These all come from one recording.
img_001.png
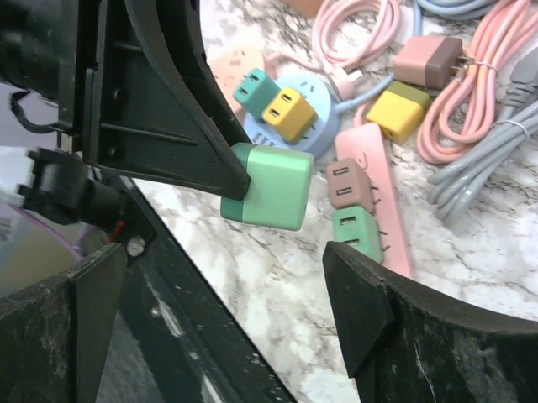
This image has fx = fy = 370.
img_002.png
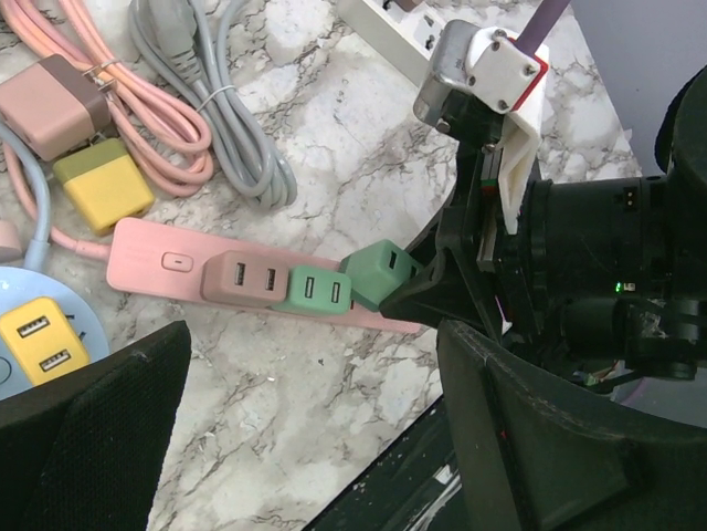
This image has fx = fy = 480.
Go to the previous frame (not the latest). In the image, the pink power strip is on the right.
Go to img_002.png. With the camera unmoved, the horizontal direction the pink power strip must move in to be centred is right.
